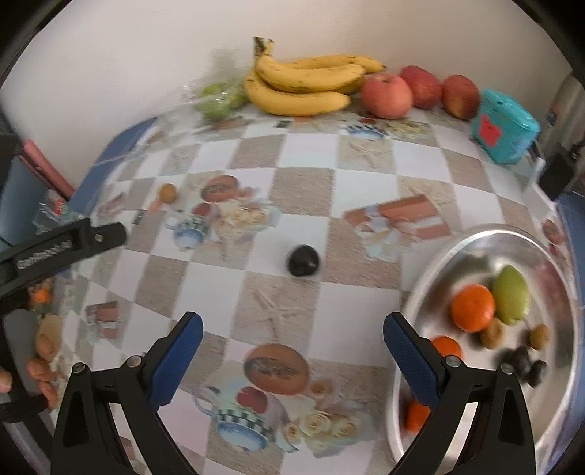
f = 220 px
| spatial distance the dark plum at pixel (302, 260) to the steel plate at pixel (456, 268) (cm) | 12.4 |
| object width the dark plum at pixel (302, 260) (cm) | 2.7 |
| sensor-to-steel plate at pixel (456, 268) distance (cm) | 14.1 |
